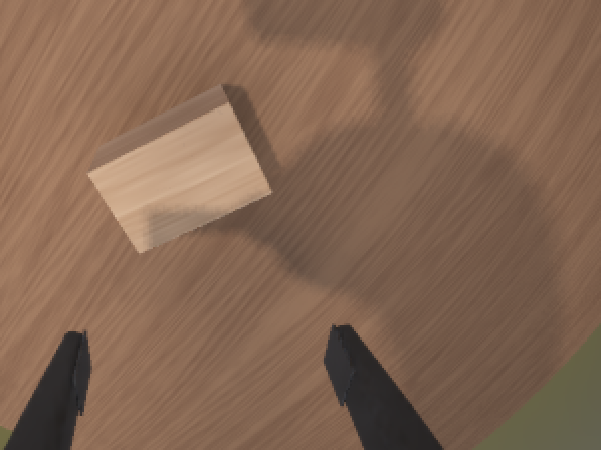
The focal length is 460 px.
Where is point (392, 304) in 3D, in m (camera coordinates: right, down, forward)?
(0.055, 0.047, 0.268)

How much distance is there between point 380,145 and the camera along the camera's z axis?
0.215m

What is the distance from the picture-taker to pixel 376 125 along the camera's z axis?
210mm

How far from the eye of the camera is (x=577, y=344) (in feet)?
1.199

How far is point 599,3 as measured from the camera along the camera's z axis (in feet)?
0.703

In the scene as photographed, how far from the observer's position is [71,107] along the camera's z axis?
16.9cm

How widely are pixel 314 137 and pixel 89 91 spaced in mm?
100

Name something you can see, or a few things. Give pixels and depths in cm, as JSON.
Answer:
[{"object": "block", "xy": [177, 171], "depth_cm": 16.2}]

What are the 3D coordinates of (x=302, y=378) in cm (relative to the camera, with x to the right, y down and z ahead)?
(0.5, 9.6, 28.1)

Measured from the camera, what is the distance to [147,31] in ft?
0.536

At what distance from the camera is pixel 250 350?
25.8 cm

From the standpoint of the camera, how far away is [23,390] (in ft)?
0.784
